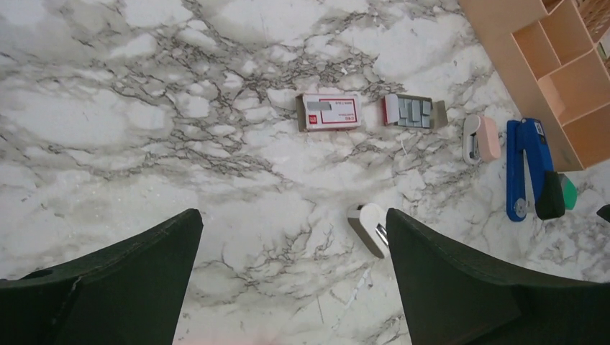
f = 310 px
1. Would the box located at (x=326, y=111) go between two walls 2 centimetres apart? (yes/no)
no
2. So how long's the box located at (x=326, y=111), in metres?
roughly 0.070 metres
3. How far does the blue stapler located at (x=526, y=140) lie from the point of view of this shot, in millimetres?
roughly 447 millimetres
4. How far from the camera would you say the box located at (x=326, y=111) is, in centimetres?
roughly 33.2 centimetres
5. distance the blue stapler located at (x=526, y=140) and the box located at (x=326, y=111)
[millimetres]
roughly 318 millimetres
